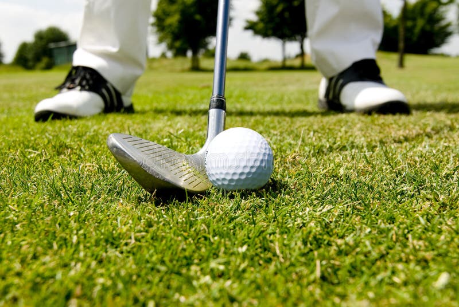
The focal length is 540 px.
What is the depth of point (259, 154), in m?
0.343
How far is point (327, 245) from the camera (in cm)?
29.8
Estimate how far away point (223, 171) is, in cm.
33.8
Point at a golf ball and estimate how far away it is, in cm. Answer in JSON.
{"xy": [238, 160], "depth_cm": 34.0}
